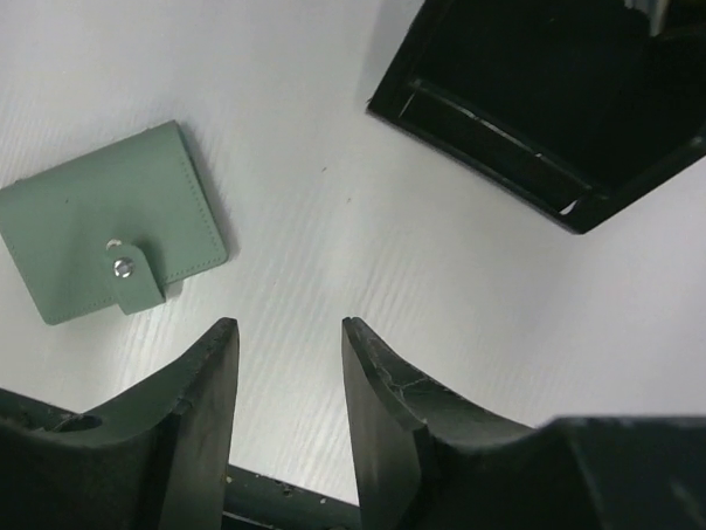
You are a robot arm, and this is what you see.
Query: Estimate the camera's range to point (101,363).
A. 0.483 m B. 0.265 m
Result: B
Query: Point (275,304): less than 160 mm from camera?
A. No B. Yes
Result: A
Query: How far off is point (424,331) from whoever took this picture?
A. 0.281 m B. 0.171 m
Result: A
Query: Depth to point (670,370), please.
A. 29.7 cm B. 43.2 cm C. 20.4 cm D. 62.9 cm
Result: A
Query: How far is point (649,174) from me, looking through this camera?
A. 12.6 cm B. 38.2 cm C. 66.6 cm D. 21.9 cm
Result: D
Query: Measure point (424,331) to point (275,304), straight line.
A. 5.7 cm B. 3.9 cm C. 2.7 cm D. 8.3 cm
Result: D
